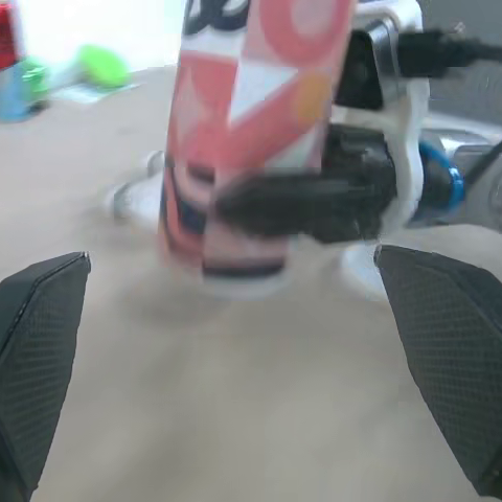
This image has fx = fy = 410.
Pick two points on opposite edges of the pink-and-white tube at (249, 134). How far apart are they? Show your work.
Physical size ≈ 6.6 cm
Edge pixels: (169, 122), (322, 146)
Size in the image = √((322 − 169)² + (146 − 122)²) = 155 px
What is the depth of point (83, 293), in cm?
9.8
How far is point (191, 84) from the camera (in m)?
0.166
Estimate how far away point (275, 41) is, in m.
0.147
